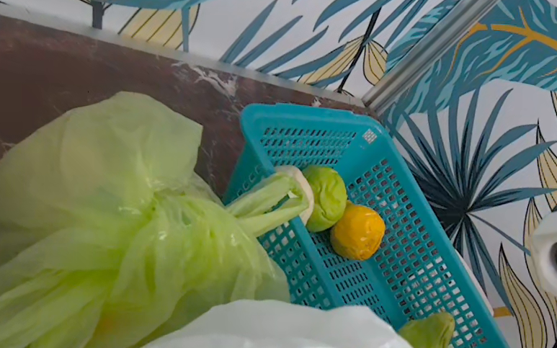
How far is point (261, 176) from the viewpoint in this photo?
0.439 meters

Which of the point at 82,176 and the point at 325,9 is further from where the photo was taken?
the point at 325,9

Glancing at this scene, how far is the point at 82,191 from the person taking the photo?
0.948 ft

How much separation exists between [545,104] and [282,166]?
0.507 m

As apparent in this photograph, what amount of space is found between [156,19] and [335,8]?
0.835 feet

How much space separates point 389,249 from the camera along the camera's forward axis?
61.9cm

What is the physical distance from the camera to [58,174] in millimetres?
301

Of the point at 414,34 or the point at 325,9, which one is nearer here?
the point at 325,9

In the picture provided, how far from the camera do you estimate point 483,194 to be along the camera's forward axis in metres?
0.820

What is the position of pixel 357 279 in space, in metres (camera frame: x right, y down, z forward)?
(0.100, 0.124, 0.589)

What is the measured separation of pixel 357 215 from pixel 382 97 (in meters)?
0.443

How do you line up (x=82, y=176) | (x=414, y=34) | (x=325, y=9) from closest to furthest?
(x=82, y=176) → (x=325, y=9) → (x=414, y=34)

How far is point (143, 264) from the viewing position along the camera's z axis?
273 mm

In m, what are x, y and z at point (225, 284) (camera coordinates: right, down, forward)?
(-0.030, 0.063, 0.294)

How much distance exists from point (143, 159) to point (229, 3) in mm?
393

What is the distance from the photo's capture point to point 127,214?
281 mm

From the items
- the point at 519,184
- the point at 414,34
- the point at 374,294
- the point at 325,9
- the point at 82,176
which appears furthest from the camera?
the point at 414,34

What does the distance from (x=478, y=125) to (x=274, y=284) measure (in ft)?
2.156

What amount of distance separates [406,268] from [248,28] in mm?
363

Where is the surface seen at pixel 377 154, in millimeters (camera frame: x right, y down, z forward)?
(132, -22, 625)

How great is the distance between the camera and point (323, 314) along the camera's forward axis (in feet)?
0.434

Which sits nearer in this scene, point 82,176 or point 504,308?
point 82,176

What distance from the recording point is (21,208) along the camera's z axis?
30.5 cm
